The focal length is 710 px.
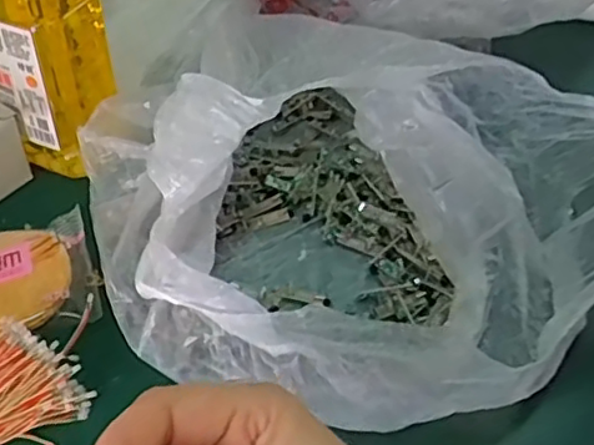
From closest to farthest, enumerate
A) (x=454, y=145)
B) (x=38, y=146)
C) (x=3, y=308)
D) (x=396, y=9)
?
(x=3, y=308) → (x=454, y=145) → (x=38, y=146) → (x=396, y=9)

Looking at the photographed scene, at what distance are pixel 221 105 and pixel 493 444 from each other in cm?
23.2

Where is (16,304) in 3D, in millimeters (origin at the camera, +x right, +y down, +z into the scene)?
(-175, 53, 427)

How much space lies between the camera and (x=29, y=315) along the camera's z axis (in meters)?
0.42

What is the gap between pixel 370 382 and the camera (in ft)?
1.27

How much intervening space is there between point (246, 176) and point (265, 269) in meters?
0.09

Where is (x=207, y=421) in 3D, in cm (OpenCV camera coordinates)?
(-2.6, 5.8, 20.9)

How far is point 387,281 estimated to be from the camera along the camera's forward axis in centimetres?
46.8

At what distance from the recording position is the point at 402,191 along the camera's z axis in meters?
0.50

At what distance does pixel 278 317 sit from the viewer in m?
0.39

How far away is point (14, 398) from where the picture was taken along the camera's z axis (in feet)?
1.26

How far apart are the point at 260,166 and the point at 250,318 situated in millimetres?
175

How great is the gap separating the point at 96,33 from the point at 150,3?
5.30 inches

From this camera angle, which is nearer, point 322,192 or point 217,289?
point 217,289

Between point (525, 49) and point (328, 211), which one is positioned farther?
point (525, 49)

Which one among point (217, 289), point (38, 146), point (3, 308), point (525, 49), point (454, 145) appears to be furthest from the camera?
point (525, 49)

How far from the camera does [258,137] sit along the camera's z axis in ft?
1.83

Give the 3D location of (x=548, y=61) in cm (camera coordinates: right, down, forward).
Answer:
(22.2, -14.7, 69.6)

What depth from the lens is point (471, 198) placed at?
462 millimetres

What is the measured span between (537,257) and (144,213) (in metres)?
0.24

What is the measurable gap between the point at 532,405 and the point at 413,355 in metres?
0.08

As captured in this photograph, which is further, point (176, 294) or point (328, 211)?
point (328, 211)

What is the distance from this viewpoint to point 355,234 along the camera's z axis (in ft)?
1.61
